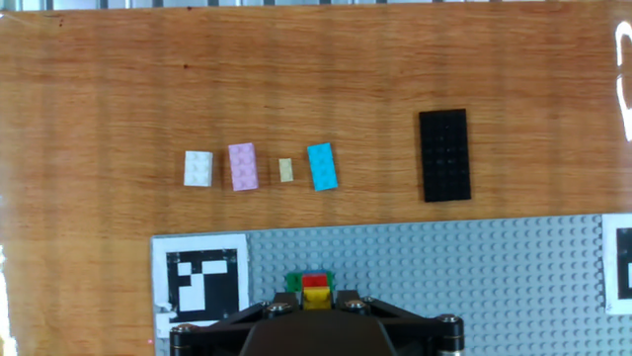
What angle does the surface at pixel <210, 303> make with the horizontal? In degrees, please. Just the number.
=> 1
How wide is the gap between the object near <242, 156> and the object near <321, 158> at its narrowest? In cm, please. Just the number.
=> 4
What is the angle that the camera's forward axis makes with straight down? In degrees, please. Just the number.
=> 1
